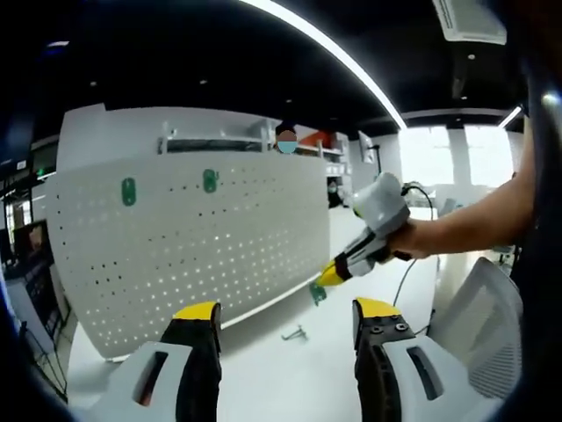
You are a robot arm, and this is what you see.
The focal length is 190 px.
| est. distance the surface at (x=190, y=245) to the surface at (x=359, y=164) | 5400 millimeters. |
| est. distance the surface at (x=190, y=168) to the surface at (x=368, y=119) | 5133 millimeters. |
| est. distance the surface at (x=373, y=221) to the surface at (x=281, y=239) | 270 millimeters. |
